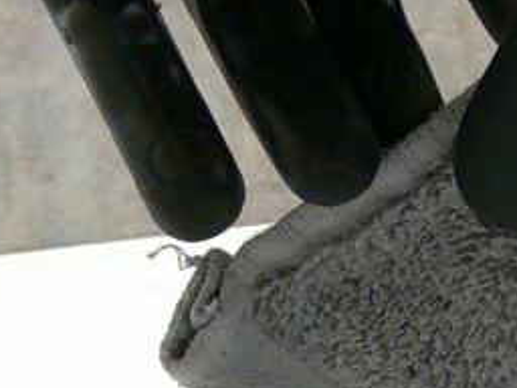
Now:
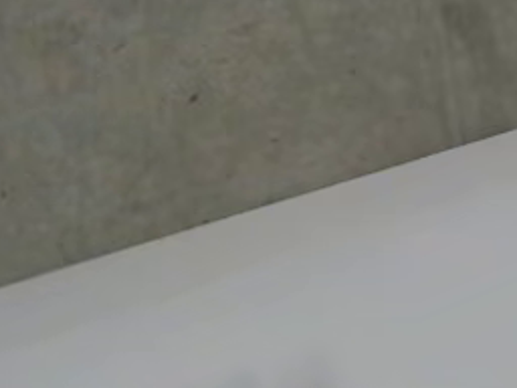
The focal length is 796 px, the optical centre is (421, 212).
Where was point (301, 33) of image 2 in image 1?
[464, 47]
